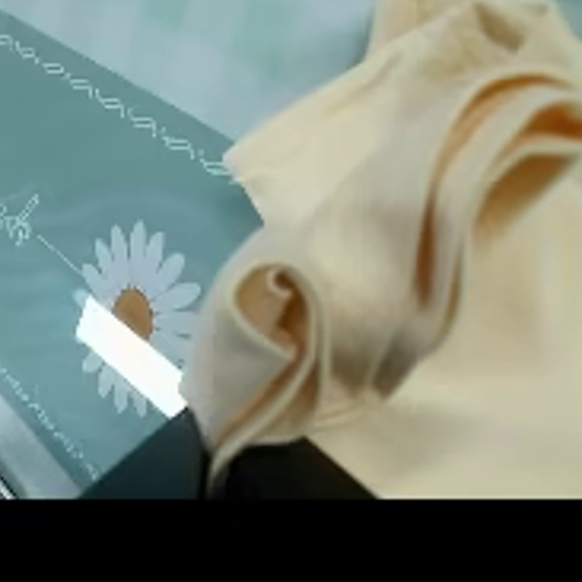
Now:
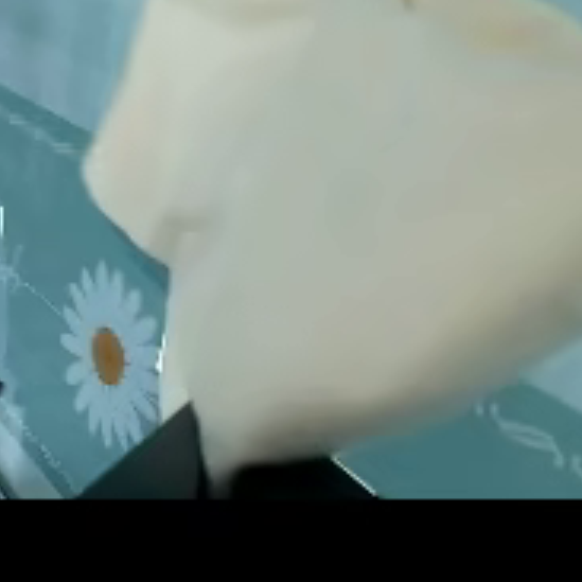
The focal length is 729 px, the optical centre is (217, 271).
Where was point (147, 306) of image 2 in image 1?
[191, 273]
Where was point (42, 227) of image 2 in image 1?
[69, 180]
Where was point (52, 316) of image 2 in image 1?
[67, 271]
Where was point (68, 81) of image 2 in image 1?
[125, 33]
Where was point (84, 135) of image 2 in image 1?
[136, 91]
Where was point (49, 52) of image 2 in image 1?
[104, 1]
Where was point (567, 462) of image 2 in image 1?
out of view
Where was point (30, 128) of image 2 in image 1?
[68, 77]
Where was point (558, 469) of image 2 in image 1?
out of view
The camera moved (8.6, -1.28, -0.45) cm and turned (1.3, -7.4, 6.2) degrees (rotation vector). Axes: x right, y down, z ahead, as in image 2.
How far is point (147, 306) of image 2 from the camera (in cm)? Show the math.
In image 1: (191, 273)
Lens distortion: small
With the camera's turn undone = (191, 273) rotated by (-1.3, 7.4, -6.2) degrees = (286, 287)
Parallax in x = 286 − 147 = 139 px
Pixels from centre = 286 − 217 = 69 px
Depth = (focal length × move right − pixels from centre × move ahead) / parallax = (729 × 8.6 − 69 × (-0.45)) / 139 = (6269.4 − (-31.05)) / 139 = 6300.45 / 139 = 45.3 cm
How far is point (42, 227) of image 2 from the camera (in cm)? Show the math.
In image 1: (69, 180)
Lens distortion: small
With the camera's turn undone = (69, 180) rotated by (-1.3, 7.4, -6.2) degrees = (157, 209)
Parallax in x = 157 − 42 = 115 px
Pixels from centre = 157 − 217 = -60 px
Depth = (focal length × move right − pixels from centre × move ahead) / parallax = (729 × 8.6 − (-60) × (-0.45)) / 115 = (6269.4 − 27) / 115 = 6242.4 / 115 = 54.3 cm
